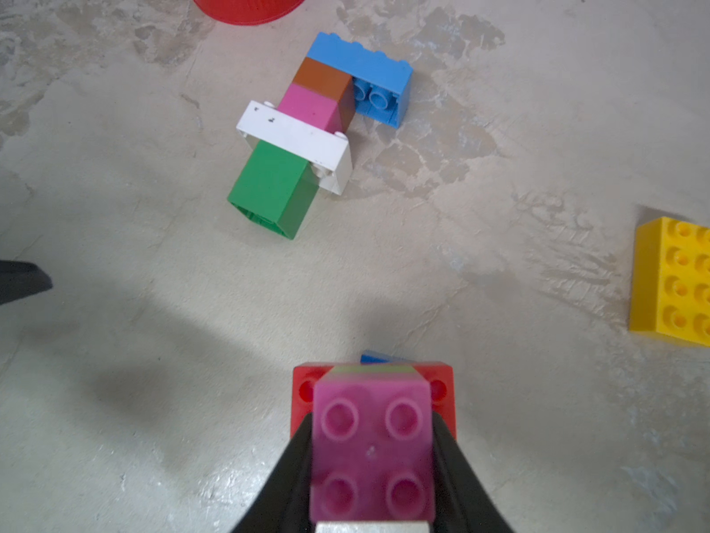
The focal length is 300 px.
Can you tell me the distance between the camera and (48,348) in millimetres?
196

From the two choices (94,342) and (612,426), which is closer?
(612,426)

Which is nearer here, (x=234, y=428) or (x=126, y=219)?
(x=234, y=428)

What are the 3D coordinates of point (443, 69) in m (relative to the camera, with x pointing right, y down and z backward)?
(0.066, -0.136, -0.217)

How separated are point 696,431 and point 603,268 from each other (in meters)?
0.098

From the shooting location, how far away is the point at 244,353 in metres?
0.187

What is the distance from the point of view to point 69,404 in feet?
0.618

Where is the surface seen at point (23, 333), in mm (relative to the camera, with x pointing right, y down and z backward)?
(-204, 39, -199)

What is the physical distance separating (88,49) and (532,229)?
13.74 inches

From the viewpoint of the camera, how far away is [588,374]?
0.171 m

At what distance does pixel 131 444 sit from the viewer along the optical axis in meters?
0.182

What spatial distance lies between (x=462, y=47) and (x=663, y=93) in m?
0.149

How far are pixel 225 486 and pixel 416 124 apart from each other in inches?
9.52

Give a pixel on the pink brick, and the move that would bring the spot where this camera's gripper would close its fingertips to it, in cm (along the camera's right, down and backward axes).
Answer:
(372, 465), offset (-0.2, -0.4, 2.1)

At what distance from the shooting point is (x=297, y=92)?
182 mm

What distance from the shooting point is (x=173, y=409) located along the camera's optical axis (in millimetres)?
184

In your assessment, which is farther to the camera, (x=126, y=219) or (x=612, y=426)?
(x=126, y=219)

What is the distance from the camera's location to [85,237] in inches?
8.22
